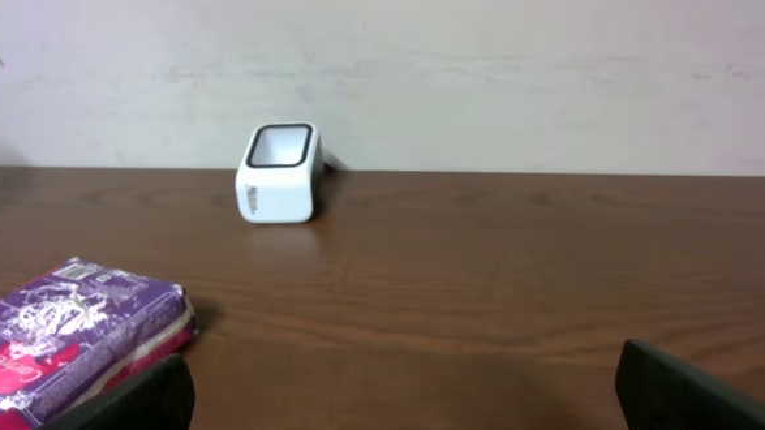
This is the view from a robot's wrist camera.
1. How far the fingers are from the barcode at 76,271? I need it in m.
0.349 metres
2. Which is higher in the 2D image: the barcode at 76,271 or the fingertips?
The barcode at 76,271
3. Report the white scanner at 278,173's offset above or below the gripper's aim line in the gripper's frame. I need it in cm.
Down: 6.5 centimetres
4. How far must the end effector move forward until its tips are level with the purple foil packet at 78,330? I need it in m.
0.148 metres
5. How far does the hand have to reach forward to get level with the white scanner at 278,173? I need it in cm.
38.3 centimetres
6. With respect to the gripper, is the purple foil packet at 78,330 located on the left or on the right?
Left
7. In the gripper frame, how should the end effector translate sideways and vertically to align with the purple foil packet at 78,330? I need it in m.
Left: 0.207 metres, down: 0.100 metres
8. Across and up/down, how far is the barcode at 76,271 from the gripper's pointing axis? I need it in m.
Left: 0.256 metres, down: 0.096 metres
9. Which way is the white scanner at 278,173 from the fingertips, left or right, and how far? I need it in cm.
Left: 13.3 centimetres
